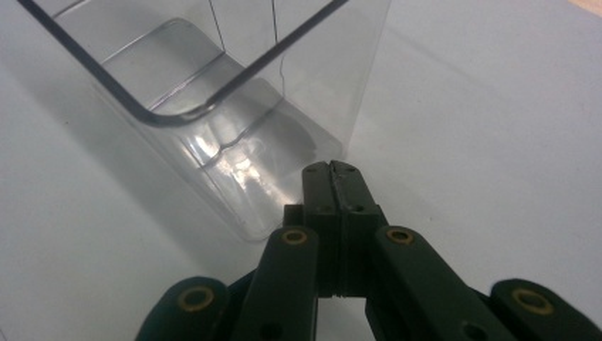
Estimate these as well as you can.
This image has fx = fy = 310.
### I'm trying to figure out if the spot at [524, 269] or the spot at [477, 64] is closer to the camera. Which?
The spot at [524, 269].

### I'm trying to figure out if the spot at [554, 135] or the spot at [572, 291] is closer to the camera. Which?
The spot at [572, 291].

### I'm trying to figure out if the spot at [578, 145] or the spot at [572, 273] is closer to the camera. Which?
The spot at [572, 273].

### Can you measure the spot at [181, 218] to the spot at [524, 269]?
About 13.7 cm.

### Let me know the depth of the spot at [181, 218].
About 12.6 cm.

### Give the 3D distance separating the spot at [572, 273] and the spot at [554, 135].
About 6.3 cm.

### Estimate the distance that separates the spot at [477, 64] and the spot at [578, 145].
About 5.9 cm.

